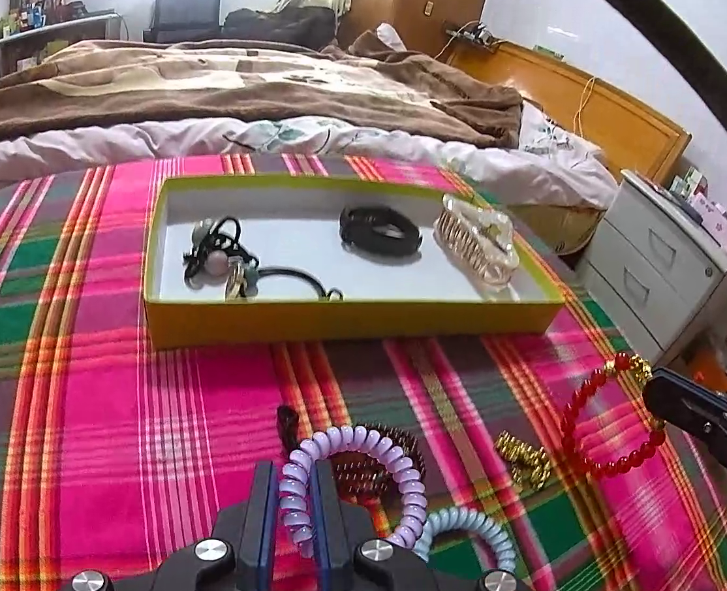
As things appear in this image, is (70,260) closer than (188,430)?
No

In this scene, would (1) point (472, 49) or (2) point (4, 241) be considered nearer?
(2) point (4, 241)

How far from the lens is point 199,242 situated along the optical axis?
0.750ft

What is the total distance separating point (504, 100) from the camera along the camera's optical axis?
128.0cm

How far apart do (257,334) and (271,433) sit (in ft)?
0.18

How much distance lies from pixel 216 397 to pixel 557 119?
5.977ft

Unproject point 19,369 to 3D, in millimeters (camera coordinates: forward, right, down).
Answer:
(152, -181, 31)

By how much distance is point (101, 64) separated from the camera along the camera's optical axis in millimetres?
822

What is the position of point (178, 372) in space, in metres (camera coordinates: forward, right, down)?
(0.183, -0.092, 0.037)

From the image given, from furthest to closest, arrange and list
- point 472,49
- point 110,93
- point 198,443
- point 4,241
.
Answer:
point 472,49
point 110,93
point 4,241
point 198,443

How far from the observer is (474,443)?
0.653 feet

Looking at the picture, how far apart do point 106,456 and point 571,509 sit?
243 millimetres

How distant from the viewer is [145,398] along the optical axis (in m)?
0.17

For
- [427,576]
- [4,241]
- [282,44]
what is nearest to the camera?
[427,576]

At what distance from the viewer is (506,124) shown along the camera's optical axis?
1174 mm

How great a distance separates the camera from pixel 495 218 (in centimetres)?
33.1

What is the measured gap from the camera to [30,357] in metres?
0.16

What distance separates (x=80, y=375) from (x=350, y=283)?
17.5cm

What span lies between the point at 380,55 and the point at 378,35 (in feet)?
0.58

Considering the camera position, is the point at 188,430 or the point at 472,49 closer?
the point at 188,430

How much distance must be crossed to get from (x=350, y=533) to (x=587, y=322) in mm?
335

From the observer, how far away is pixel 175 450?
0.15 meters

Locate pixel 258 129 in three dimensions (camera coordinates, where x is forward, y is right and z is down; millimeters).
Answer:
(641, -168, -294)
